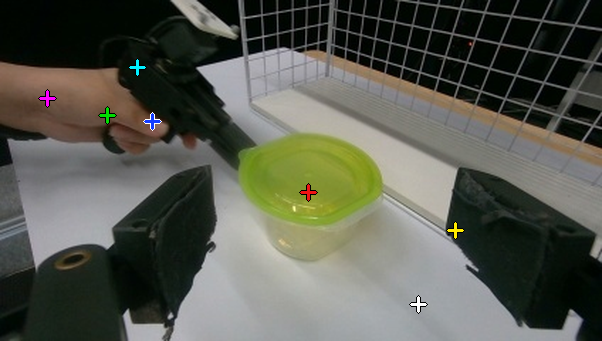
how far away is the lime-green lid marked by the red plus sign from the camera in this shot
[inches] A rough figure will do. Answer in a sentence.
The depth is 9 inches.

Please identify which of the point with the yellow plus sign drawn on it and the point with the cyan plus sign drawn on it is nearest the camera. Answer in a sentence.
The point with the yellow plus sign drawn on it is nearer.

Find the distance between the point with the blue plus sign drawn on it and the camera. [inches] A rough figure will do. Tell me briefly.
About 10 inches from the camera.

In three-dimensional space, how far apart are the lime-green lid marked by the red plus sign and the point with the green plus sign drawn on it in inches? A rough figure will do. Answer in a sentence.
I get 7 inches.

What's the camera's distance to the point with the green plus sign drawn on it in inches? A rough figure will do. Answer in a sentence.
The depth is 10 inches.

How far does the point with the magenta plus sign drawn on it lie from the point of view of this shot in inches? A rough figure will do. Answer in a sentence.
The camera is 10 inches from the point with the magenta plus sign drawn on it.

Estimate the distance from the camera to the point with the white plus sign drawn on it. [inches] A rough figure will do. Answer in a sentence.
The depth is 8 inches.

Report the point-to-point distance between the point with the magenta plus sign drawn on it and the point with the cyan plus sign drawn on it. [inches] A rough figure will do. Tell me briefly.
Looks like 3 inches.

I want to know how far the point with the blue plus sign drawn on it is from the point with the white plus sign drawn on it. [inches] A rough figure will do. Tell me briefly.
Roughly 10 inches in a straight line.

